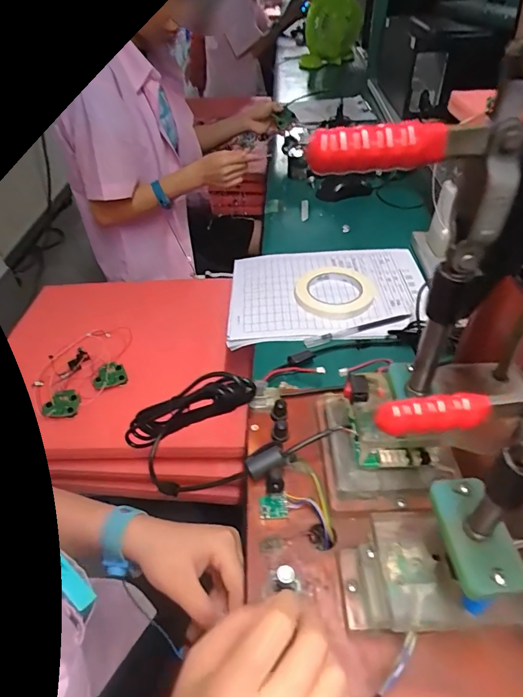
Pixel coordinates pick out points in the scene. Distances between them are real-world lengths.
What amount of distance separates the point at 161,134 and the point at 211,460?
608 millimetres

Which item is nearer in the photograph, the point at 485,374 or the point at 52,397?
the point at 485,374

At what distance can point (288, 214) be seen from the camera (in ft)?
2.692

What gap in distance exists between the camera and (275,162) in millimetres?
975

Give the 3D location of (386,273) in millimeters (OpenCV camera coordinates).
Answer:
(190, -114, 674)

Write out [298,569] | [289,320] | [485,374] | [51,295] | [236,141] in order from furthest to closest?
[236,141]
[51,295]
[289,320]
[485,374]
[298,569]

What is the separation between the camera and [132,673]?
52.6cm

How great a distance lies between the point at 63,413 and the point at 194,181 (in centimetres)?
49.3

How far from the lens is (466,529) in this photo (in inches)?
9.29

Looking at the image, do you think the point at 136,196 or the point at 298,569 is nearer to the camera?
the point at 298,569

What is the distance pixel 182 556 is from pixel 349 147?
0.316 metres

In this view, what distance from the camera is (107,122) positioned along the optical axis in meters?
0.770

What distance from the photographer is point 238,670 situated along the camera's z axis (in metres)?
0.219

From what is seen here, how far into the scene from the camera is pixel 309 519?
33.6 cm

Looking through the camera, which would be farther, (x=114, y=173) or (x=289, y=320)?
(x=114, y=173)

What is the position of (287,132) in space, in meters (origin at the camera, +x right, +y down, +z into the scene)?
(0.060, -0.501, 1.029)

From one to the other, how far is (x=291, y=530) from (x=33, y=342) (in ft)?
2.758

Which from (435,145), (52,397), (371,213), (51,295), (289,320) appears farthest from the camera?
(51,295)

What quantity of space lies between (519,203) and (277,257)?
0.518m

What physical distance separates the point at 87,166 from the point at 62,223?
1232 millimetres

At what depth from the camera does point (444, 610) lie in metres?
0.256

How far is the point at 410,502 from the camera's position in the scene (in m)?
0.329

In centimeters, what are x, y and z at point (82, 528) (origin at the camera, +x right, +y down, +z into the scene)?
(-15.1, 15.3, 37.6)
